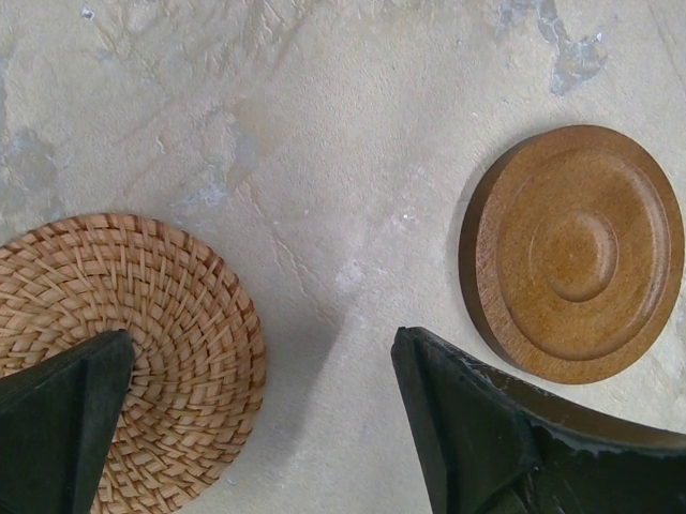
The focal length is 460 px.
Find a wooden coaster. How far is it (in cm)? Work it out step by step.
Location: (570, 245)
Opposite edges: (571, 126), (571, 382)
Size in pixels = 382 − 126 = 256 px
True size ≈ 10.7 cm
Distance = focal length × true size / size in pixels = 460 × 10.7 / 256 = 19.2 cm
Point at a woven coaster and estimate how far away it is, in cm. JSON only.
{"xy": [106, 272], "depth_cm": 15.2}
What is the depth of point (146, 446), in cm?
15.8
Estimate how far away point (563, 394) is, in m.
0.21
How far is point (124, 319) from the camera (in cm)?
15.5
